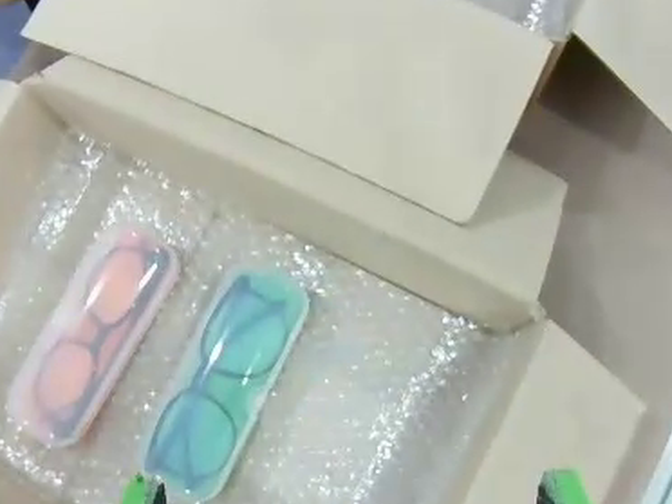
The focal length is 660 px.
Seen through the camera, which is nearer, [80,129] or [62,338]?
[62,338]

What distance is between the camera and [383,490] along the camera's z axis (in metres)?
0.405

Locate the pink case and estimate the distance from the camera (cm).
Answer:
(94,331), 44.5 cm

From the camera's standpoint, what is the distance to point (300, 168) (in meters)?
0.410

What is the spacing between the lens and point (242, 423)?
1.303 feet

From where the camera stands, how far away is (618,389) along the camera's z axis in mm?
355

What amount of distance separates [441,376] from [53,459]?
0.282 metres

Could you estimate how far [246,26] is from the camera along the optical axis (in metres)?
0.423

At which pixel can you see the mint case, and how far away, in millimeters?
[226,380], 400 millimeters

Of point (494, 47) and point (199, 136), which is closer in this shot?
point (494, 47)

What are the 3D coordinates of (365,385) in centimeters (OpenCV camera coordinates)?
(2.0, 8.8, 42.6)

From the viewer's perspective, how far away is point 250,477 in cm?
40.9

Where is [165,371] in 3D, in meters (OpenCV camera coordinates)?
(-0.118, 0.081, 0.435)

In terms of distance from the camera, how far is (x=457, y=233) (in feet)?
1.254

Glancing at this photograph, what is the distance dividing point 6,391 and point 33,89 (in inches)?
8.66

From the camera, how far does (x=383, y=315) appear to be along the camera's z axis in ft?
1.442

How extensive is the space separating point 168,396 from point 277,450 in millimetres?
80

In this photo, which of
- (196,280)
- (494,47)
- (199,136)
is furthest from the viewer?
(196,280)

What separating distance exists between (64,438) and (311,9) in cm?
33.7
